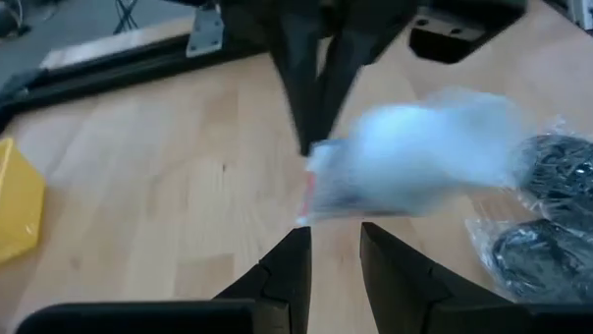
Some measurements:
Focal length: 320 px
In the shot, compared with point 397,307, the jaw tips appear higher.
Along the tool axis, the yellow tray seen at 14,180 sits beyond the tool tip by 17.9 centimeters.
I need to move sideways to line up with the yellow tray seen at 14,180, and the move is 28.2 centimeters to the left.
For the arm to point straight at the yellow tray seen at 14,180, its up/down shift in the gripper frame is 4.7 centimeters down.
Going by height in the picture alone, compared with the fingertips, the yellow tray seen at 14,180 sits higher.
